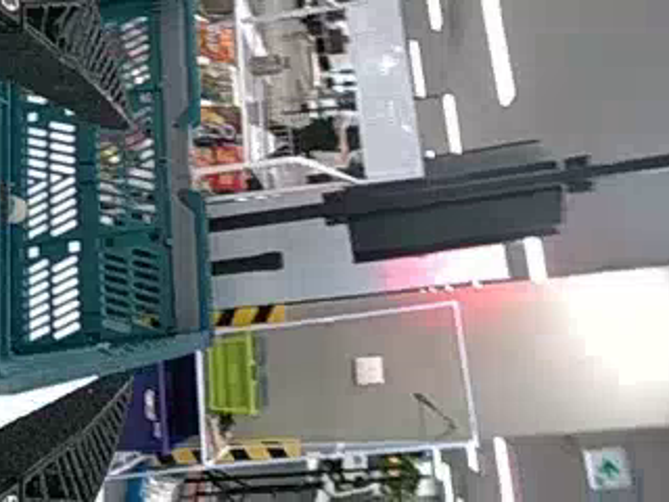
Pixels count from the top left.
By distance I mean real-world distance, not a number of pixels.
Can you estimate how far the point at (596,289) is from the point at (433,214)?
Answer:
1.10 m
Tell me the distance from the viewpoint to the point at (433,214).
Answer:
1.53 m
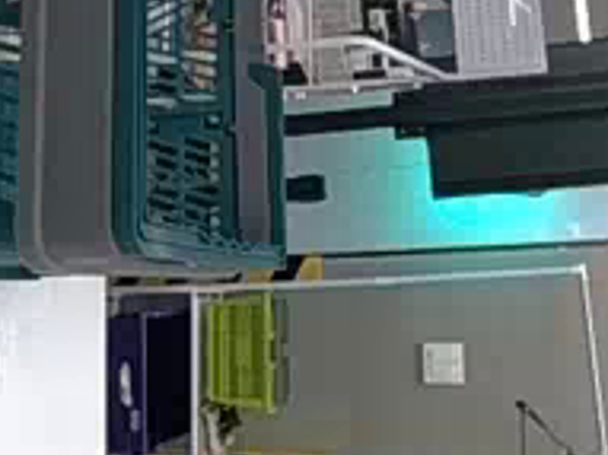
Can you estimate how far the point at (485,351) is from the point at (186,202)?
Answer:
1.79 m
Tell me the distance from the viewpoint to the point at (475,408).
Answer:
2.21 m
